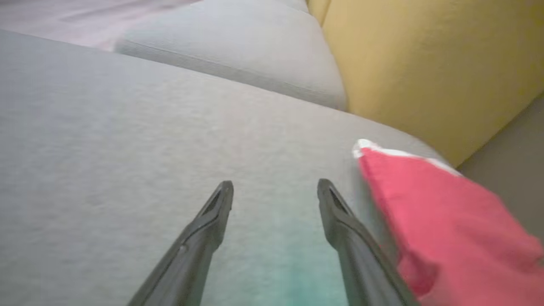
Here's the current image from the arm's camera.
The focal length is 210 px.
### In this image, is the spot at pixel (228, 111) over 300 millimeters away from the camera?
No.

### distance camera the red cloth at (446, 221)
135 millimeters.

### does the spot at pixel (454, 43) exceed 800 millimeters in distance from the camera
No.

### Can you tell me whether the spot at pixel (440, 17) or the spot at pixel (305, 202) is closer to the camera?
The spot at pixel (305, 202).

